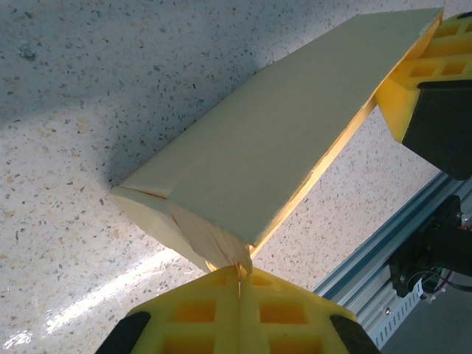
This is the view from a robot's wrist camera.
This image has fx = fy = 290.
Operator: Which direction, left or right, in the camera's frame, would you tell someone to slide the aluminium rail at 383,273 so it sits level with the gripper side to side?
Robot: left
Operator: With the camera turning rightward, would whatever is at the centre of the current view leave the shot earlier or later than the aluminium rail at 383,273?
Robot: earlier
